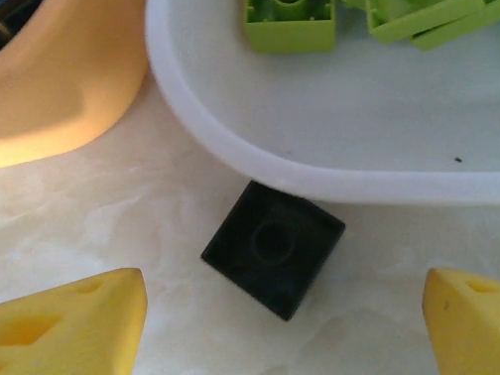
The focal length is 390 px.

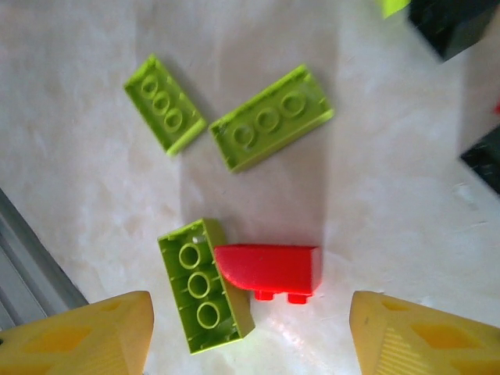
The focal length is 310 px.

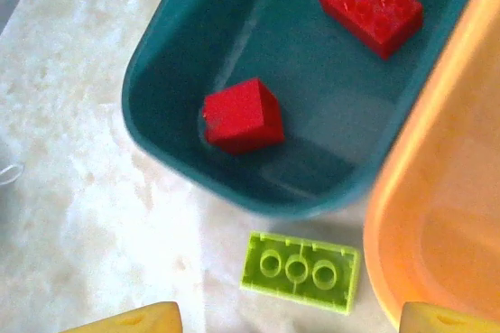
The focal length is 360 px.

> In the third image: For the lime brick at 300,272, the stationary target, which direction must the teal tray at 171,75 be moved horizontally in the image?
right
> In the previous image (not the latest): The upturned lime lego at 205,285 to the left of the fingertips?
Yes
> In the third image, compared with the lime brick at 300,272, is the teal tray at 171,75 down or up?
up
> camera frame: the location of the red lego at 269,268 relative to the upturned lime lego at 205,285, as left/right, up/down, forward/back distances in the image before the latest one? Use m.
0.033 right, 0.017 up, 0.028 back
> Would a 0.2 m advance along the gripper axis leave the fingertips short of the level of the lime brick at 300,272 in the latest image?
No
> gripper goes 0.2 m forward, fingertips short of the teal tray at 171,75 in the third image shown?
No
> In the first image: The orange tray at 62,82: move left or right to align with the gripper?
right
